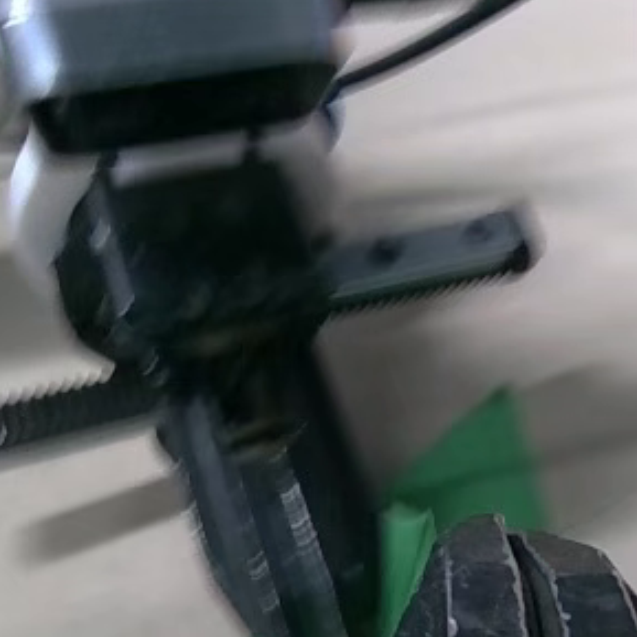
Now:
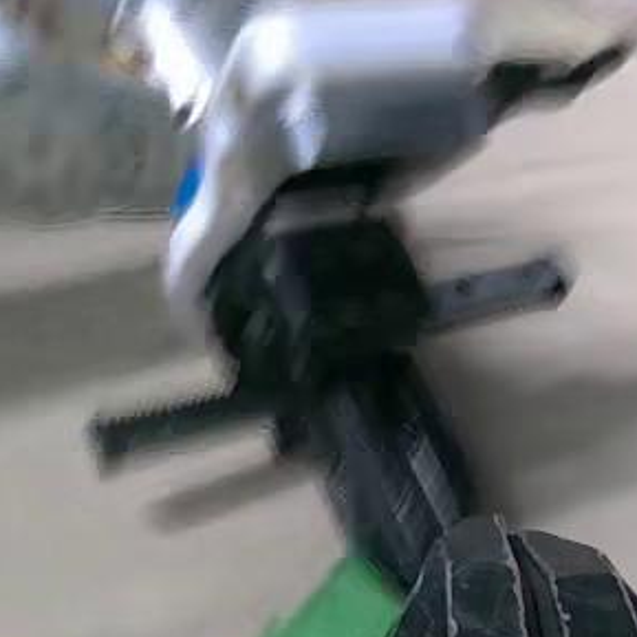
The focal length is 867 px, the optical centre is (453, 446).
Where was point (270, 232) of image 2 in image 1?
moved
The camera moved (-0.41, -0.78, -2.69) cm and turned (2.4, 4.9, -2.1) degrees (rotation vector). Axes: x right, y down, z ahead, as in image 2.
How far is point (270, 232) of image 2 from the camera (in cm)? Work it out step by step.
In image 1: it moved, so can't triangulate
Depth by eye ≈ 17.9 cm
